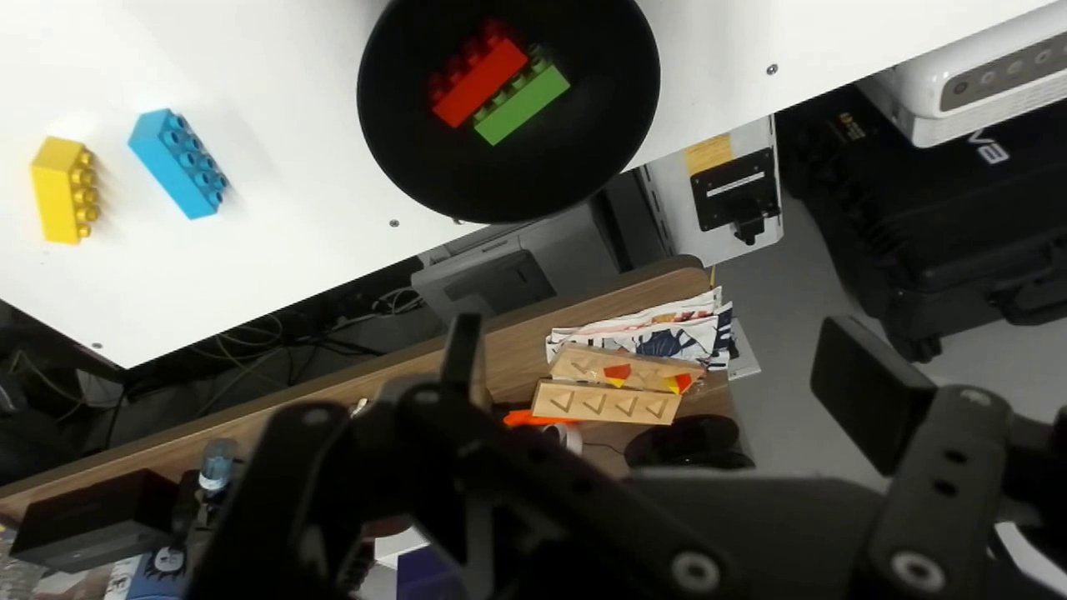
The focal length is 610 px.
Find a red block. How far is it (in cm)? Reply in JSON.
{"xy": [479, 84], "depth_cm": 36.4}
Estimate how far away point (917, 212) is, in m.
1.070
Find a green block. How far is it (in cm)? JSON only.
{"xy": [523, 104], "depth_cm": 38.0}
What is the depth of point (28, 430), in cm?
113.2
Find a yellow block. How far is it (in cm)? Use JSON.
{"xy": [58, 192], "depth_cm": 38.1}
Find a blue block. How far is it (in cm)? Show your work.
Location: (177, 167)
Edge pixels: (157, 181), (202, 144)
Apparent size = √((202 - 157)² + (181 - 144)²) = 58 px
Actual size ≈ 3.7 cm
Distance from the camera = focal length × actual size / apparent size = 610 × 3.7 / 58 = 38.9 cm
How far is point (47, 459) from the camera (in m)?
1.158
